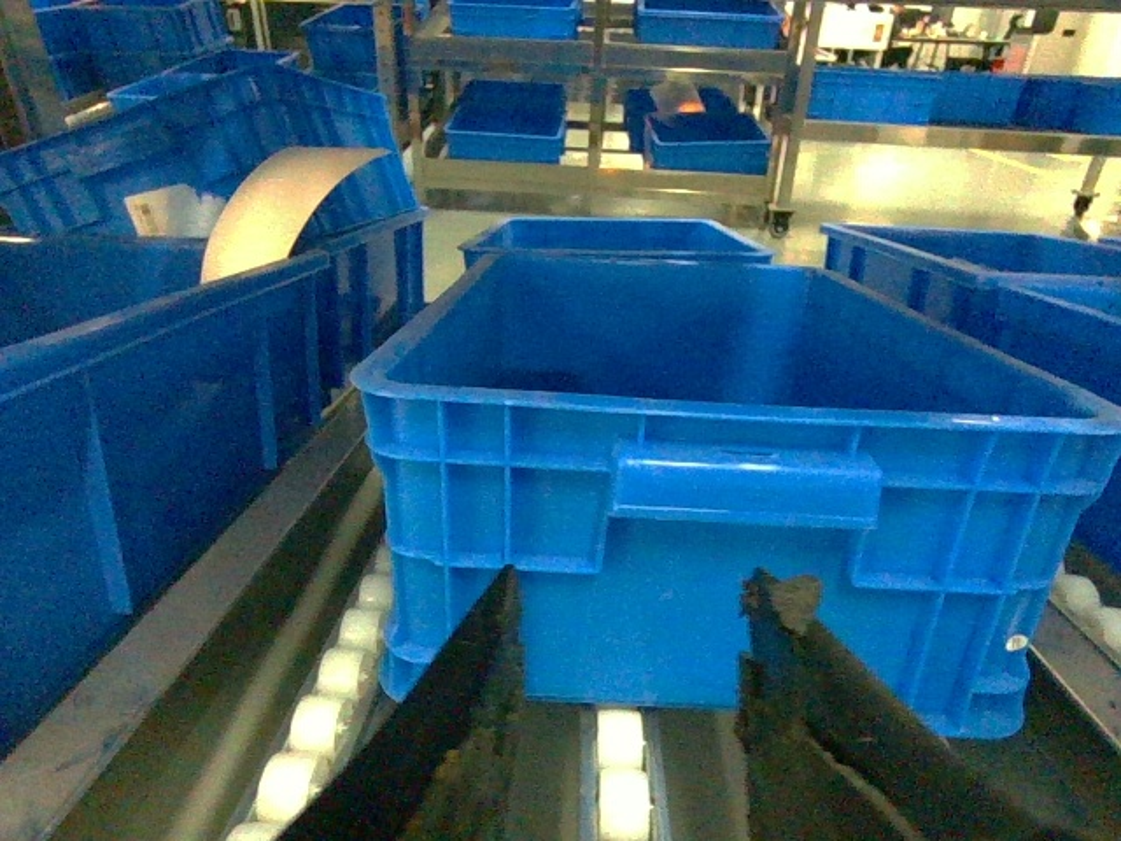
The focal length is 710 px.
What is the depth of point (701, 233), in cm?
101.8
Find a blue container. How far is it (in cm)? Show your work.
Pixel: (620, 512)
Opposite edges: (381, 468), (1075, 515)
Apparent size = √((1075 − 381)² + (515 − 468)²) = 696 px
Actual size ≈ 28.5 cm
Depth = focal length × actual size ÷ apparent size = 710 × 28.5 ÷ 696 = 29.1 cm
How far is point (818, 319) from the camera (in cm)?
61.7
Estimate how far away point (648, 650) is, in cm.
32.6
